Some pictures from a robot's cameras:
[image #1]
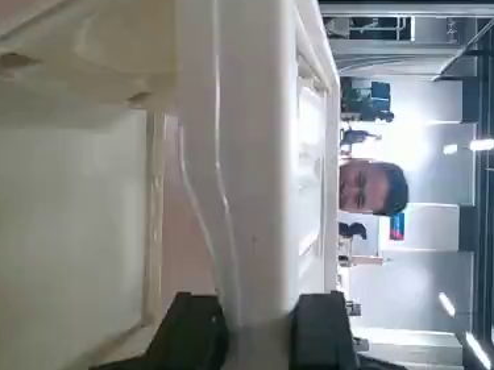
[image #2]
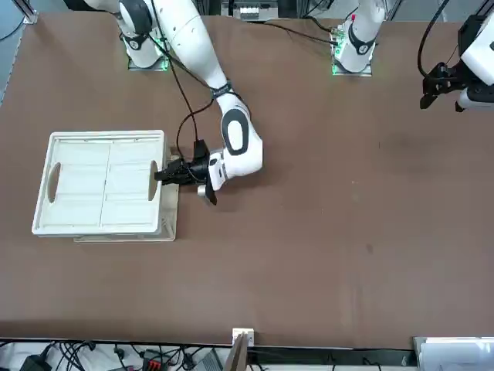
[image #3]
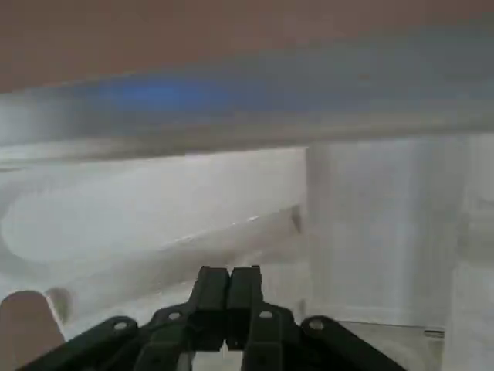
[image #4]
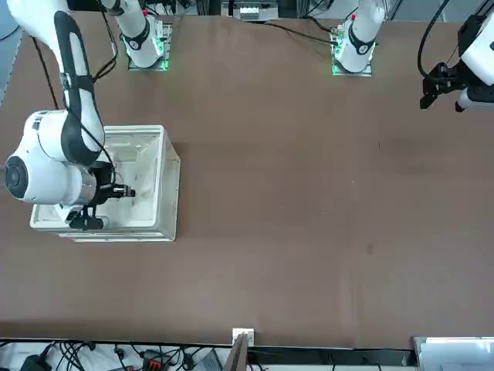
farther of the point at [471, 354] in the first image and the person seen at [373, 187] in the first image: the point at [471, 354] in the first image
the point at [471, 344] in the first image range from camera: 6.35 m
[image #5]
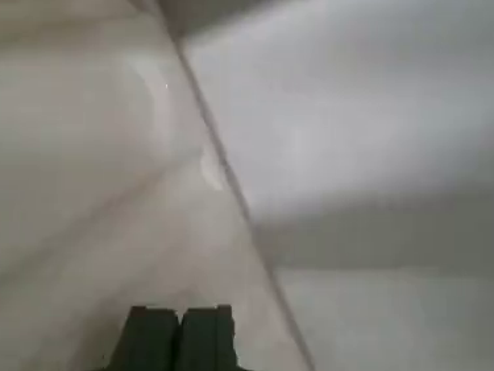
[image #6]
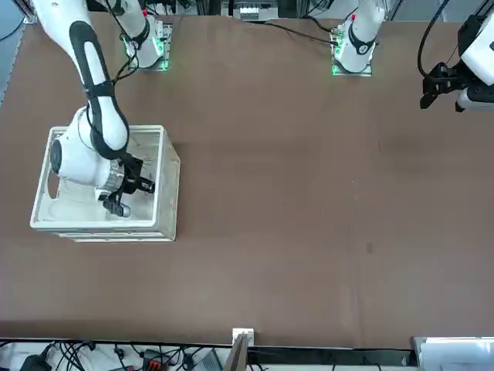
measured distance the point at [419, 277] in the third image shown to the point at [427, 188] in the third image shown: 0.08 m
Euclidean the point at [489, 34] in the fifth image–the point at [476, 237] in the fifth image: 0.07 m
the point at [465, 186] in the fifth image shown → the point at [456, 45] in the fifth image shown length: 0.05 m
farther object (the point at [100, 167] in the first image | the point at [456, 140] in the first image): the point at [456, 140] in the first image
